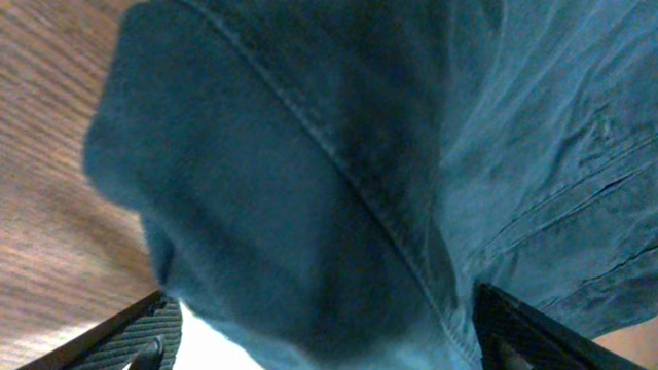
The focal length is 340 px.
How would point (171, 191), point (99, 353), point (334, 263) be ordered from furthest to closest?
point (334, 263)
point (171, 191)
point (99, 353)

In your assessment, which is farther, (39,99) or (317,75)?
(317,75)

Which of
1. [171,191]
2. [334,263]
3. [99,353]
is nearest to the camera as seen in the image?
[99,353]

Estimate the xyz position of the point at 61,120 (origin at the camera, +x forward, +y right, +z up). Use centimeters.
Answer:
(7.6, -6.2, 1.5)

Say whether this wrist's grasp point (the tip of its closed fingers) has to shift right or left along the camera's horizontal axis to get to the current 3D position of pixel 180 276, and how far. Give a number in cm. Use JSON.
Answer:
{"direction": "left", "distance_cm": 4.0}

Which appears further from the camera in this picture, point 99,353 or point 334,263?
point 334,263

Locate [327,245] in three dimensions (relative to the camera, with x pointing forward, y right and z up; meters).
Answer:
(0.104, -0.001, -0.018)

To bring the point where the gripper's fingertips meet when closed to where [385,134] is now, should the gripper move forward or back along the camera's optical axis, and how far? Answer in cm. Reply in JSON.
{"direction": "forward", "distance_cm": 1.8}

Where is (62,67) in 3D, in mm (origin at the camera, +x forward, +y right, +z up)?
(74, -60, 27)

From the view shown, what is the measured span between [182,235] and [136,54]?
0.146ft

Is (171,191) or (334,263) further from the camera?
(334,263)

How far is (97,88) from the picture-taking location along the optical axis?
7.8 cm

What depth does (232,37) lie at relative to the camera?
0.082 metres

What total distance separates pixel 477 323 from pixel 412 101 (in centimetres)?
7.4

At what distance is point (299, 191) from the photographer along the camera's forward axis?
9.8cm

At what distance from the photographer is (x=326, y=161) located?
3.99 inches

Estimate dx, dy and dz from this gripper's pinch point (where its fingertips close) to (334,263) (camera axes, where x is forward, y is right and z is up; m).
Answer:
(0.011, 0.002, 0.009)

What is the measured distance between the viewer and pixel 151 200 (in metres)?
0.083

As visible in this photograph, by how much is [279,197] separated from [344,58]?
4.6cm

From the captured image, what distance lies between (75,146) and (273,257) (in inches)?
2.22

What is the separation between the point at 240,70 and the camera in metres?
0.084

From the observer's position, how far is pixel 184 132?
8.2cm

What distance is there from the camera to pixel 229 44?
0.082 meters

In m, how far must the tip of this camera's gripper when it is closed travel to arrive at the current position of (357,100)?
0.062

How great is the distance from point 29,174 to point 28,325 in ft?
0.127

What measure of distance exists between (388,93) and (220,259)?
0.073 meters

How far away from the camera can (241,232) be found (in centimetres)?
9.1
